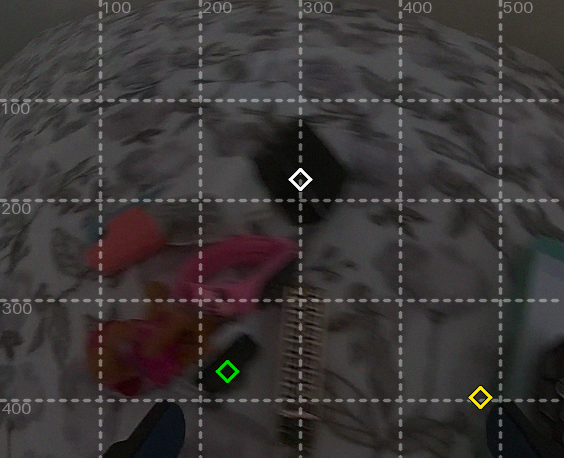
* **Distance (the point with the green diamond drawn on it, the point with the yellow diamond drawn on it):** 13.5 cm.
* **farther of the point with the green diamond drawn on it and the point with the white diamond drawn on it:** The point with the white diamond drawn on it.
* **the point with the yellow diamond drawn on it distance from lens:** 15.3 cm.
